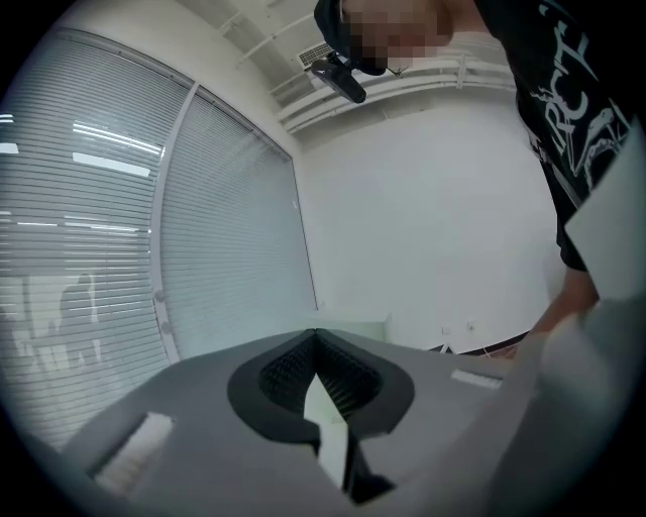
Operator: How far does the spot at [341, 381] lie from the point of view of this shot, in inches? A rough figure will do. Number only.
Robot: 3
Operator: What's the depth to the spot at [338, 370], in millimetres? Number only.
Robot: 80
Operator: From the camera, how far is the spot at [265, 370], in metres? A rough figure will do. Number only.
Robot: 0.06
